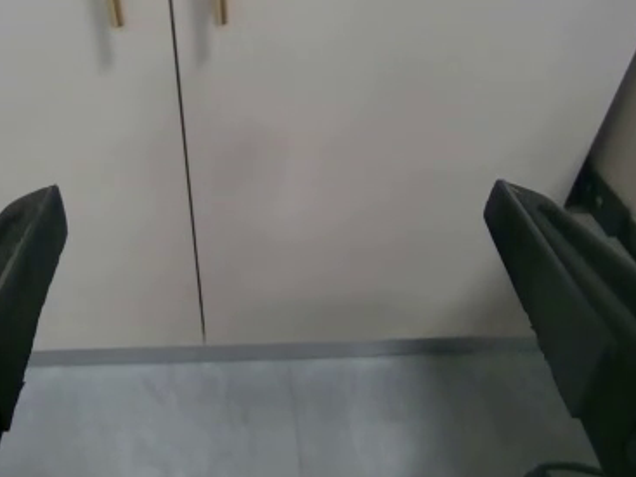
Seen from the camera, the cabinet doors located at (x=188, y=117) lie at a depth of 0.507 meters.
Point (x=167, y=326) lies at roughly 0.719 meters from the camera.
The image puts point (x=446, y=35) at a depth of 0.496 meters.
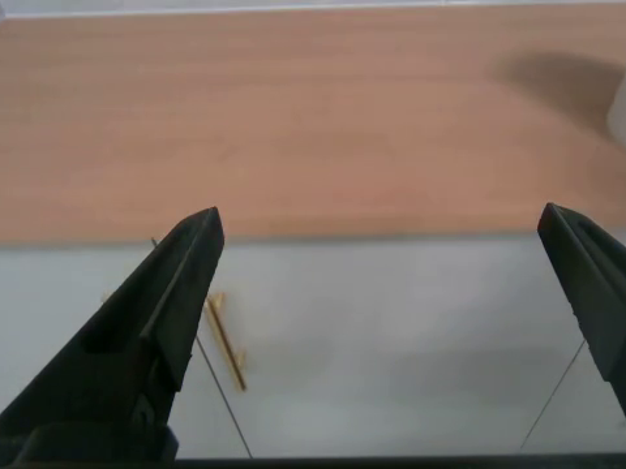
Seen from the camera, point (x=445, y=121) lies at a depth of 0.389 meters.
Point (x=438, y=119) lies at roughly 0.392 meters from the camera.
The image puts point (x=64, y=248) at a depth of 0.327 meters.
